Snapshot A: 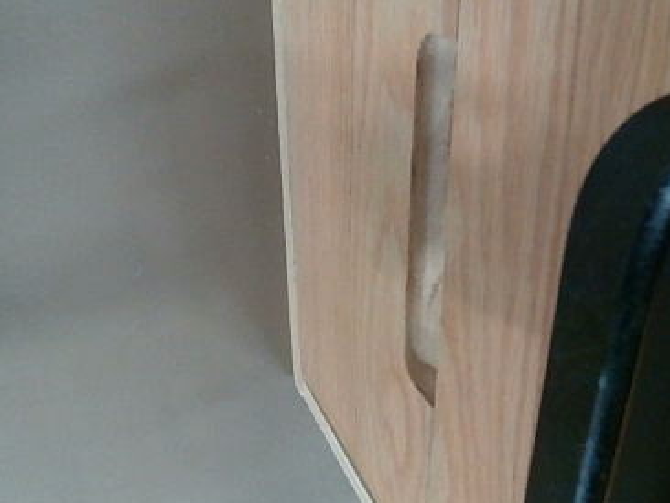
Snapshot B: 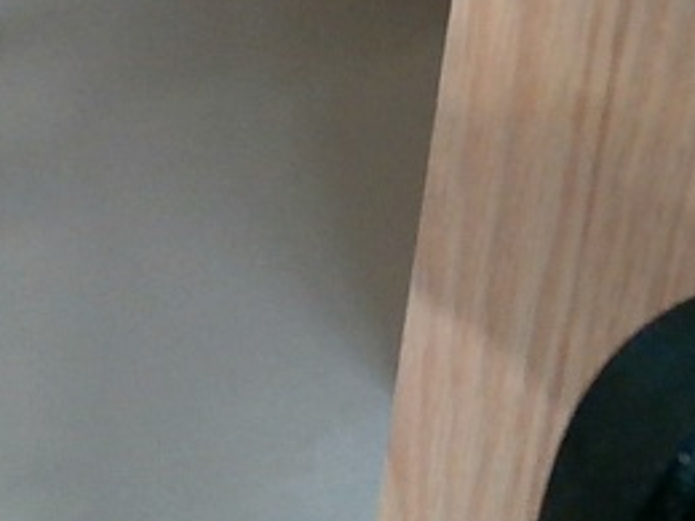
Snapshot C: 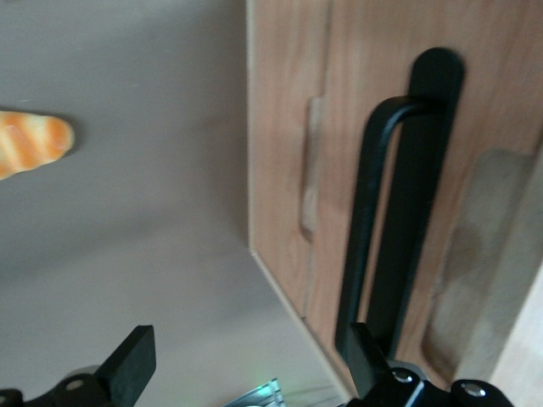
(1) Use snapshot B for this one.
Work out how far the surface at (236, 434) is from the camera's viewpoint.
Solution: 0.433 m
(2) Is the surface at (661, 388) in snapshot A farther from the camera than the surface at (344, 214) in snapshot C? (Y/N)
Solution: N
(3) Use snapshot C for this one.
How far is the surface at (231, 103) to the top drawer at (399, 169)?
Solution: 0.253 m
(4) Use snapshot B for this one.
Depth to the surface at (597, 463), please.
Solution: 0.117 m
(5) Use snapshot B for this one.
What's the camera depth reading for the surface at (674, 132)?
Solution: 0.140 m
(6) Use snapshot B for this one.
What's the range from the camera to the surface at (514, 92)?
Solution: 0.170 m
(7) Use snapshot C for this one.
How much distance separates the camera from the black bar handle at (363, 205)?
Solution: 0.162 m
